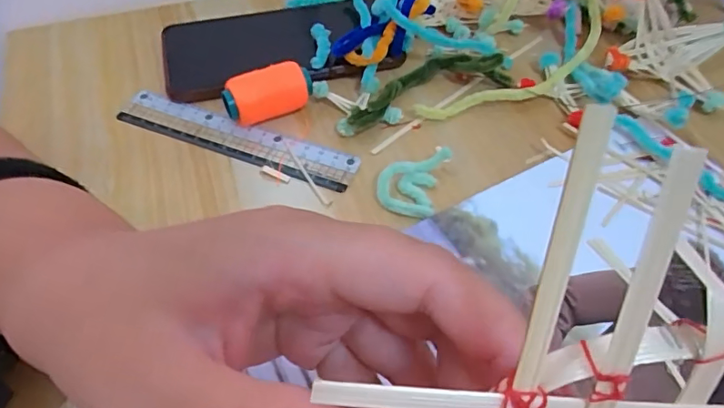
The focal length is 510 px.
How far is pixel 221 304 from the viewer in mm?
118

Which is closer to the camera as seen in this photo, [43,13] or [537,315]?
[537,315]

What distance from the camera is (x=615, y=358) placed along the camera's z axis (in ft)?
0.299

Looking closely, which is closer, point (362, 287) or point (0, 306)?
point (362, 287)

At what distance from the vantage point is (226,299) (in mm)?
118

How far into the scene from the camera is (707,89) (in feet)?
1.129

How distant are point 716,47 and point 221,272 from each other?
396 millimetres

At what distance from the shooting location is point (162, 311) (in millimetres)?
117

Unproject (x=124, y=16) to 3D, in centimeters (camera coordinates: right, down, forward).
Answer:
(-18.2, -14.3, 38.5)

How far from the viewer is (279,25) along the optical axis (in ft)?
1.250

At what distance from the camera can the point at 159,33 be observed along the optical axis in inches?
14.66

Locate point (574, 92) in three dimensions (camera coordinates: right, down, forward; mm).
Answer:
(148, -77, 354)

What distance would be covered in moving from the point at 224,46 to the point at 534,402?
1.119 ft

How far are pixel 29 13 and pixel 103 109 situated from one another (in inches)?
6.74

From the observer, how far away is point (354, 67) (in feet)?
1.137

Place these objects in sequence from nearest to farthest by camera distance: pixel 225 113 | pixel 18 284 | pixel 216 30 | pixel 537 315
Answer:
pixel 537 315, pixel 18 284, pixel 225 113, pixel 216 30

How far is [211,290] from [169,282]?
1.1 centimetres

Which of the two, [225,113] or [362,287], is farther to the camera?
[225,113]

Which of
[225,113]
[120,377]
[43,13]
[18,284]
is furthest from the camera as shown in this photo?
[43,13]

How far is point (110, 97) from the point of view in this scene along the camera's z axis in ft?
1.108

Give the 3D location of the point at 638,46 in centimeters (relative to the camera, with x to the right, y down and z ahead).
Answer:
(20.0, -11.3, 36.8)

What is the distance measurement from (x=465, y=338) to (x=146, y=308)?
73 millimetres
